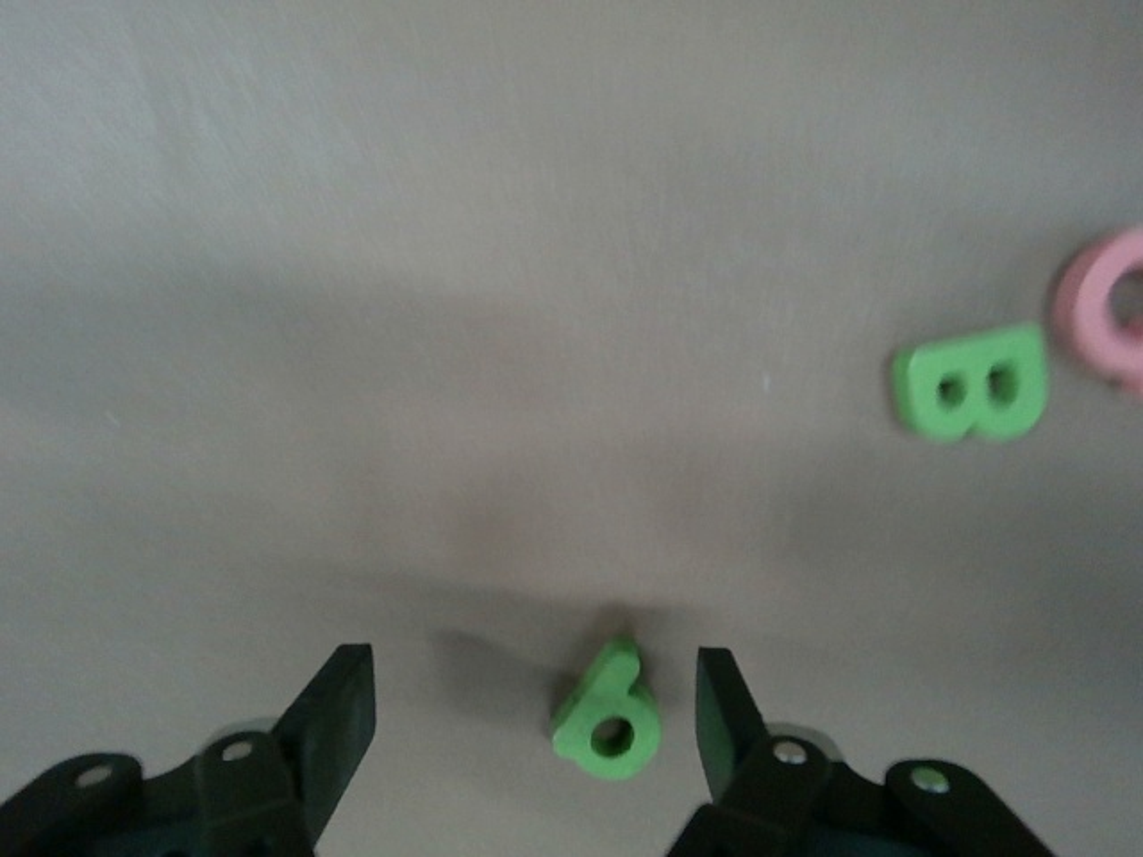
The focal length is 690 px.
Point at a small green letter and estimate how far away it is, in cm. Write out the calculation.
Position in the image: (608, 715)
Opposite edges: (577, 683), (658, 742)
Size in the image = √((658 − 577)² + (742 − 683)²) = 100 px
Physical size ≈ 2.4 cm
Distance from the camera = focal length × physical size ÷ size in the image = 690 × 2.4 ÷ 100 = 16.6 cm
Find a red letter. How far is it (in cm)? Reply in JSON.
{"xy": [1108, 331], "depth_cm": 15.3}
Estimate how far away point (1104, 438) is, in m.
0.165
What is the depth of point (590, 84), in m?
0.150
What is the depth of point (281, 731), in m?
0.118
